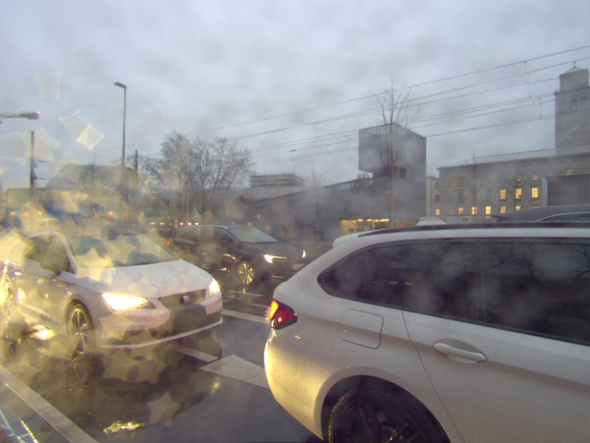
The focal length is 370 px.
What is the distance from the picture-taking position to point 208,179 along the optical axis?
232 feet

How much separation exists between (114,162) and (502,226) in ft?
262

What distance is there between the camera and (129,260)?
19.9 feet

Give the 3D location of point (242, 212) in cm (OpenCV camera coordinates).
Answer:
(-862, -144, 5998)

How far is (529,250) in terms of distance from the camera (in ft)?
5.80

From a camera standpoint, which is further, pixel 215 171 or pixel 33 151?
pixel 215 171

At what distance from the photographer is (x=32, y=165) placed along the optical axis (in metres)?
33.0

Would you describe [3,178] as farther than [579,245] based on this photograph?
Yes

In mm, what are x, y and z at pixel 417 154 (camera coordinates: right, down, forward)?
(15720, -8296, 47556)

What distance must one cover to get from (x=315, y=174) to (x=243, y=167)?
54210 millimetres

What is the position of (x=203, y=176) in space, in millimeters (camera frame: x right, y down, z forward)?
(-17662, -8488, 70628)

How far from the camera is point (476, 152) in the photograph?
20.1m

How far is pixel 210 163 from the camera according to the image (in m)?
71.3

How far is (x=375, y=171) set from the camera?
4713cm

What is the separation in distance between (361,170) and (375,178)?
3.48m

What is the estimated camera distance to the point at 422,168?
48736mm

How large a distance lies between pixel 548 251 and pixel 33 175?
40406mm

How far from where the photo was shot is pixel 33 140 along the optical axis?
33161mm

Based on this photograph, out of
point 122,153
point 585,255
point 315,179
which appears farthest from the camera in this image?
point 315,179

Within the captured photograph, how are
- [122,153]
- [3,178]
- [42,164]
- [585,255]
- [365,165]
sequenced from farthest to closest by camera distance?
1. [365,165]
2. [3,178]
3. [42,164]
4. [122,153]
5. [585,255]

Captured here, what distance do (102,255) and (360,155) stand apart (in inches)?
1631

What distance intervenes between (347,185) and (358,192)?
1828 millimetres

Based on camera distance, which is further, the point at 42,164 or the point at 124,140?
the point at 42,164
